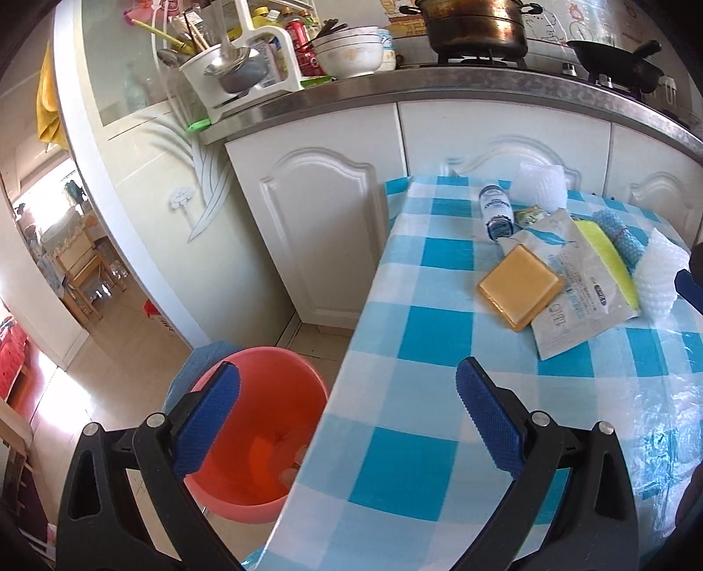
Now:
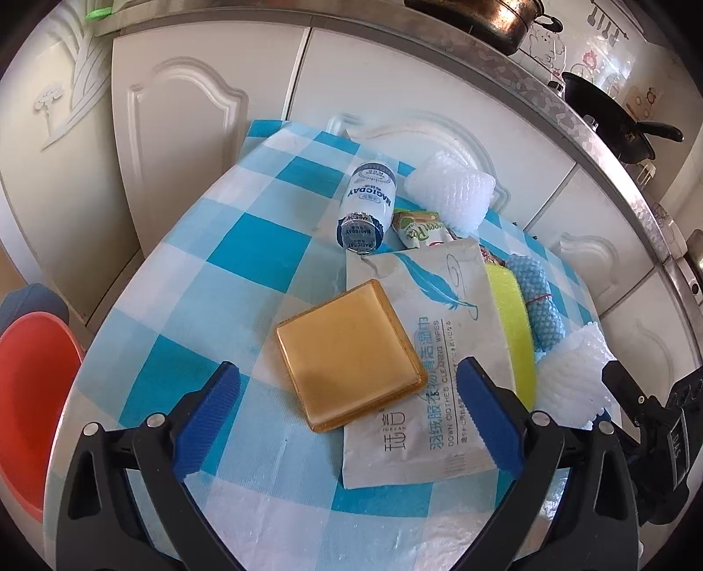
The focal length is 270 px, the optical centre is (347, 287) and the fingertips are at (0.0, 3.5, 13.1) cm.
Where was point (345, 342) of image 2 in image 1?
[518, 276]
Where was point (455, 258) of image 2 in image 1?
[555, 220]
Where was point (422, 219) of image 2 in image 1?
[529, 211]
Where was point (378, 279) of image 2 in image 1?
[521, 243]
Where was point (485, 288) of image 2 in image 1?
[577, 231]
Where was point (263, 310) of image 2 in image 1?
[466, 281]
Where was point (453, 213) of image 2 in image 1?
[546, 201]
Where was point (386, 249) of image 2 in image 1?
[519, 230]
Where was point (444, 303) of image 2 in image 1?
[558, 244]
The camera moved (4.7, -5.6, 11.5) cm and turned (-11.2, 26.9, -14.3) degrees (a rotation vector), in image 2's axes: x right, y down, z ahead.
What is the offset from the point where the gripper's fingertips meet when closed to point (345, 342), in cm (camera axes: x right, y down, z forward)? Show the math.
In image 1: (518, 276)
Lens distortion: too large to triangulate
Estimated depth ≈ 12.6 cm
Right of the camera = (x - centre x) * depth / focal length = (345 - 347) * 12.6 / 270 = -0.1 cm
Down from the camera = (y - centre y) * depth / focal length = (342 - 287) * 12.6 / 270 = 2.6 cm
Offset = (right, down, depth) - fingertips = (-0.1, 2.6, 12.6) - (0.0, 3.5, 13.1) = (-0.1, -0.9, -0.5) cm
Would closing now pinch that exact spot? yes
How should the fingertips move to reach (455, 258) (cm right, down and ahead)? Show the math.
In image 1: (555, 220)
Lens distortion: significant, but it mostly cancels in the depth
With the camera's turn undone = (555, 220) rotated by (11.2, -26.9, 14.3) degrees = (417, 213)
Disparity in y = 213 - 258 = -45 px
Pixels from centre = 213 - 287 = -74 px
Depth = (focal length * move down - pixels from centre * move ahead) / disparity = (270 * (-5.6) - (-74) * 11.5) / (-45) = (-1512 - (-851)) / (-45) = -661 / (-45) = 14.7 cm
Right of the camera ≈ 6.2 cm
Down from the camera ≈ -1.6 cm
Offset = (right, down, depth) - fingertips = (6.2, -1.6, 14.7) - (0.0, 3.5, 13.1) = (6.2, -5.1, 1.6) cm
Would closing now pinch that exact spot? no
